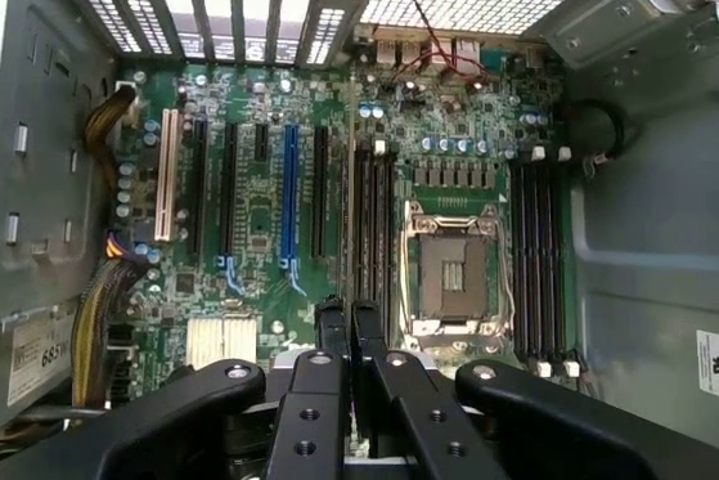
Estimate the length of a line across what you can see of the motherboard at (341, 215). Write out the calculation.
Physical size ≈ 27.2 cm
Endpoints: (114, 234), (511, 201)
Apparent size = √((511 - 114)² + (234 - 201)²) = 398 px
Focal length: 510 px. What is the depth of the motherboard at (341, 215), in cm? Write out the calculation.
Distance = focal length × physical size / apparent size = 510 × 27.2 / 398 = 34.9 cm
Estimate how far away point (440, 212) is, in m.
0.358
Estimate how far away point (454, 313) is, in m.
0.347
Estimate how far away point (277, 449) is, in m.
0.076
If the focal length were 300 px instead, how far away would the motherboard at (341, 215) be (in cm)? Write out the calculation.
Distance = focal length × physical size / apparent size = 300 × 27.2 / 398 = 20.5 cm
